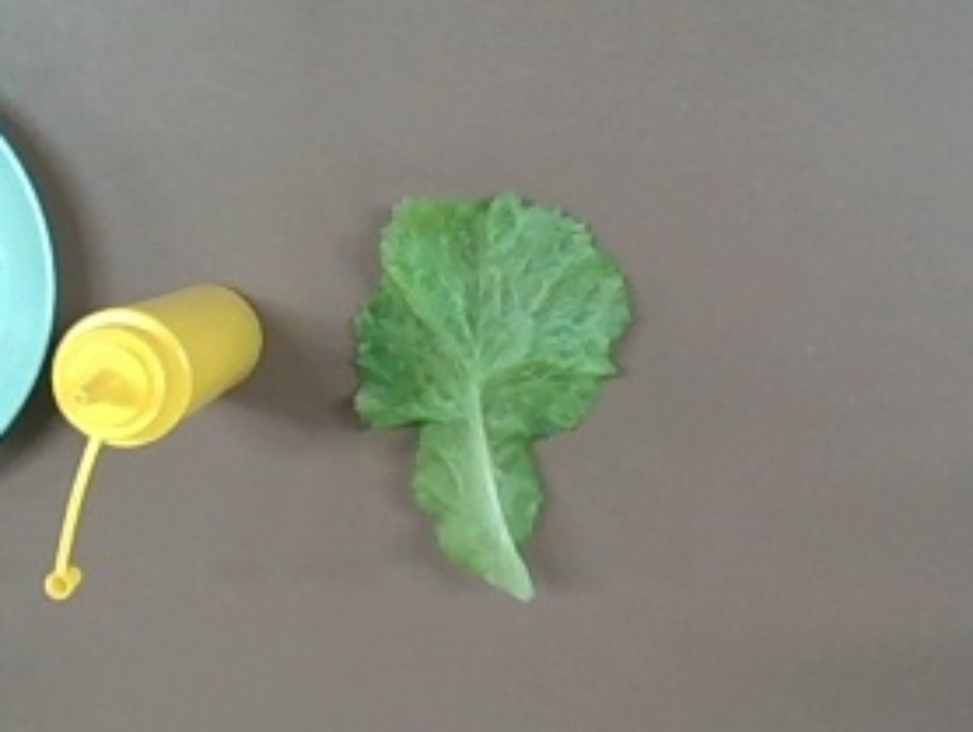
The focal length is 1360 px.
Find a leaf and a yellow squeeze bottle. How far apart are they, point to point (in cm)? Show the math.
Leaf: pixel (495, 316), depth ≈ 57.6 cm
Yellow squeeze bottle: pixel (138, 369), depth ≈ 44.9 cm
Gap across the image ≈ 12.0 cm
Depth gap = 57.6 - 44.9 = 12.7 cm
Distance = sqrt(gap across the image^2 + depth gap^2) = sqrt(12.0^2 + 12.7^2) = 17.5 cm
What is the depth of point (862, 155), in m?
0.58
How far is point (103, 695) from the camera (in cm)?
63.3
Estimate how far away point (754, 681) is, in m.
0.62
